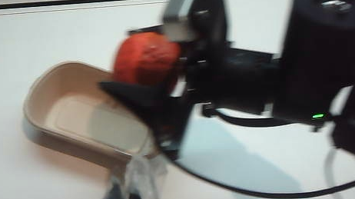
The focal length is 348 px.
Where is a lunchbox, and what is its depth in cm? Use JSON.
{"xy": [41, 113], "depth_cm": 46.3}
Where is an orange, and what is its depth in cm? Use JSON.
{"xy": [147, 59], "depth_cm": 32.3}
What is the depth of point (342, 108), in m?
0.271
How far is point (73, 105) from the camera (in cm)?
49.6
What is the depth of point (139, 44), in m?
0.332
